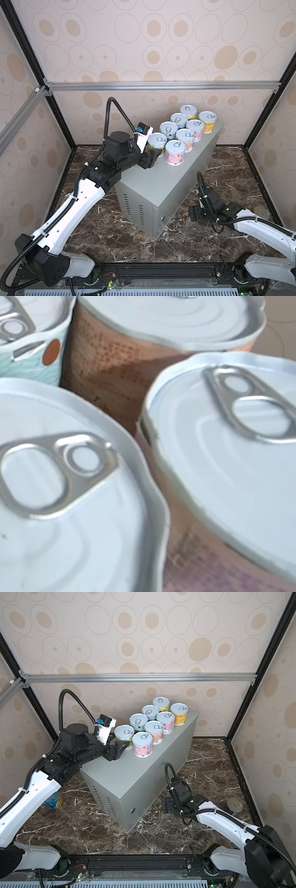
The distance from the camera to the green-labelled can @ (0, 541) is 7.5 cm.
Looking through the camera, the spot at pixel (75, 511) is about 8.6 cm away.
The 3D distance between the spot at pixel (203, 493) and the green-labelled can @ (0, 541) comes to 5.0 cm.
